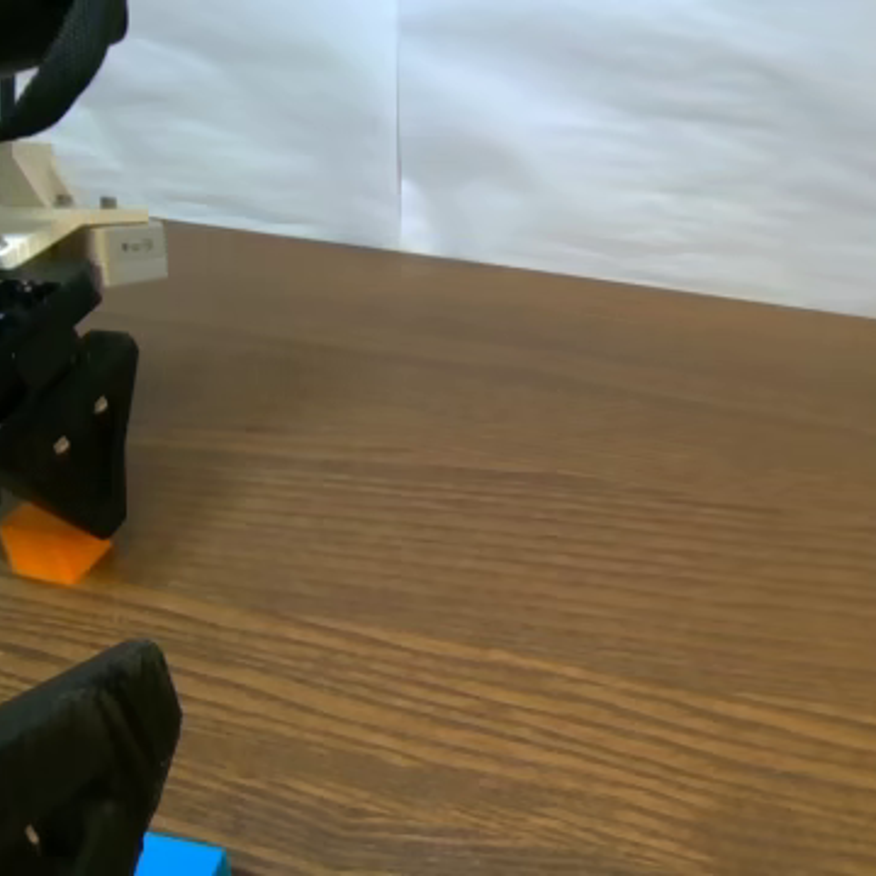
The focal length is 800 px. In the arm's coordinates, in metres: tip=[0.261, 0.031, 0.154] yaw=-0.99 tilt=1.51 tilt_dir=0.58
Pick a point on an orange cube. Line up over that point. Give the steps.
Orange cube: at (52, 551)
Spot straight below the gripper: below the image
Error right in the image: about -0.195 m
Error up in the image: about 0.175 m
Image right, in the arm's axes = (cos(yaw), sin(yaw)) = (cos(-0.99), sin(-0.99)) = (0.549, -0.836)
Image up, in the arm's axes = (-sin(yaw), cos(yaw)) = (0.836, 0.549)
Move = error right * image right + error up * image up = -0.195 * (0.549, -0.836) + 0.175 * (0.836, 0.549) = (0.039, 0.259) m
Target = tip + move = (0.261, 0.031) + (0.039, 0.259) = (0.300, 0.290) m
Length of the move = sqrt(0.039^2 + 0.259^2) = 0.262 m
Lined up before the move (within 0.02 m)? 0.262 >= 0.02, so no
